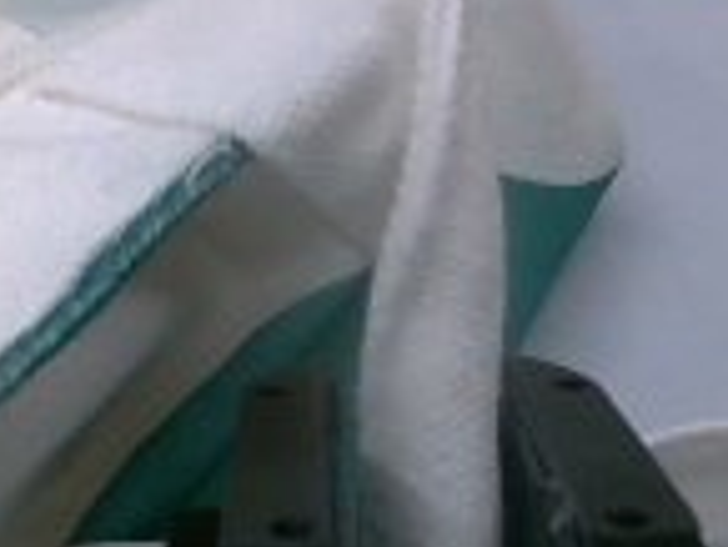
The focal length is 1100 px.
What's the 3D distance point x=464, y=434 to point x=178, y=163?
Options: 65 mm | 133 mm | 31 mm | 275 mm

31 mm

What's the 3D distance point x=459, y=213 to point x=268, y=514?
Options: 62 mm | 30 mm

30 mm

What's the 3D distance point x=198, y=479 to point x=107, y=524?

16 mm.

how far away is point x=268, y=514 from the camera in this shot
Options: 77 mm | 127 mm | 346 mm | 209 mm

77 mm

